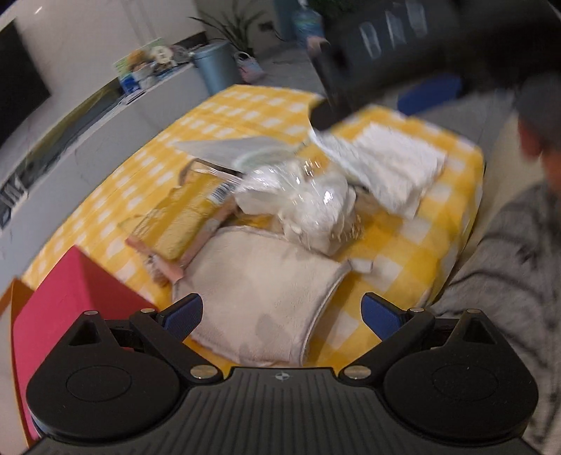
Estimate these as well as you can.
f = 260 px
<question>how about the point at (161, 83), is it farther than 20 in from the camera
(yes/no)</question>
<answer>Yes</answer>
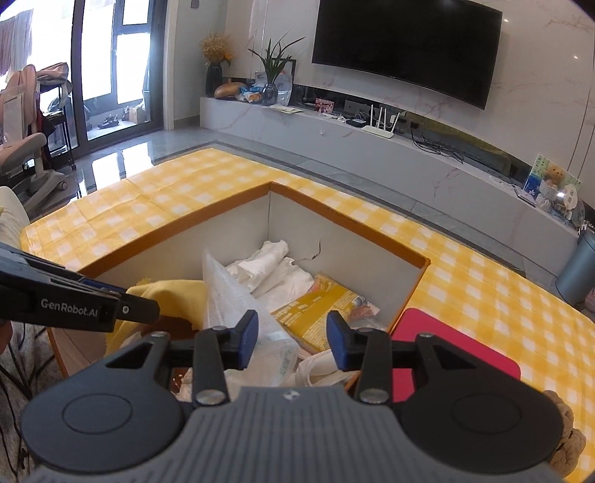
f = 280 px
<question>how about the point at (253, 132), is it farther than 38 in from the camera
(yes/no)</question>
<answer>Yes</answer>
